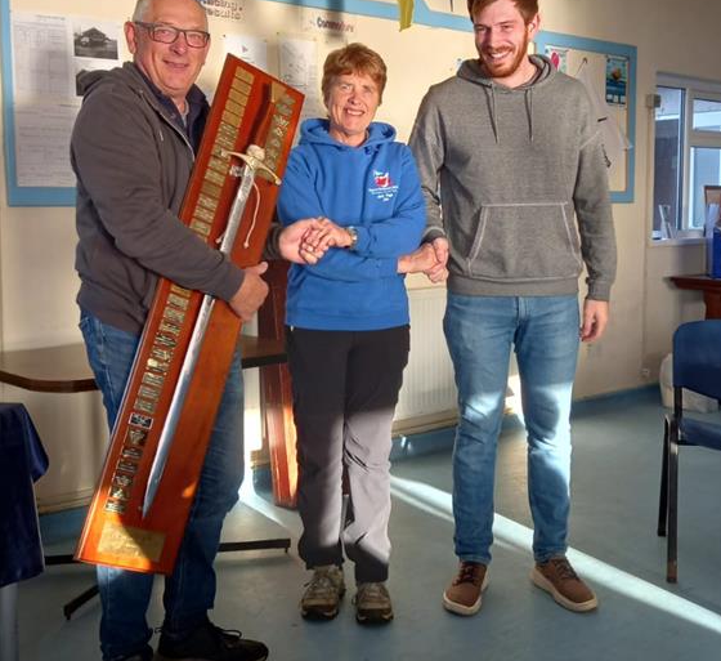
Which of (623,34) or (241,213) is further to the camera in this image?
(623,34)

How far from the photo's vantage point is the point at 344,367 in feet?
7.31

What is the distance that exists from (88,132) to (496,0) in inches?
41.5

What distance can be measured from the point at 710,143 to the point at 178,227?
472 cm

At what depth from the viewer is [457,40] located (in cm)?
414

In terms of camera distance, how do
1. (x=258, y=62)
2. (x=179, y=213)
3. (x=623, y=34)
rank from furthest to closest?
(x=623, y=34)
(x=258, y=62)
(x=179, y=213)

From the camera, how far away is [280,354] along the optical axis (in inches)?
112

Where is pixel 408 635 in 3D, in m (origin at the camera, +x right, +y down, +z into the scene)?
(0.13, 0.78, 2.33)

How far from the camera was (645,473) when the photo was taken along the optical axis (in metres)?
3.71

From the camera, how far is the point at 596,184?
7.76 ft

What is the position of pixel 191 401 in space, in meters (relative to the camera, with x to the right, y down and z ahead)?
(-0.35, 0.15, 1.91)

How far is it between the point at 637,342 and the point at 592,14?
1.85 metres

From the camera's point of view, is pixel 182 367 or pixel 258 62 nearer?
pixel 182 367

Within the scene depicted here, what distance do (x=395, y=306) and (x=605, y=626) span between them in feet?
3.31

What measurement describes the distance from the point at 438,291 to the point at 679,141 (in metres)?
2.29

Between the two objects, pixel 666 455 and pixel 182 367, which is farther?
pixel 666 455

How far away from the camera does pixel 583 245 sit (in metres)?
2.47

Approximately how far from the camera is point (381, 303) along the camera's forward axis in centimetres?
221

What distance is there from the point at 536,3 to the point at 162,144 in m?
1.05

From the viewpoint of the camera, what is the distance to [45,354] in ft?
9.64

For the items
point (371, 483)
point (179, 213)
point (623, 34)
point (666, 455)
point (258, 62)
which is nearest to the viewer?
point (179, 213)

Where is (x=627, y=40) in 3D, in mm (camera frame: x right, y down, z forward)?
(1484, -1610, 4845)

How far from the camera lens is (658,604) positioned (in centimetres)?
247
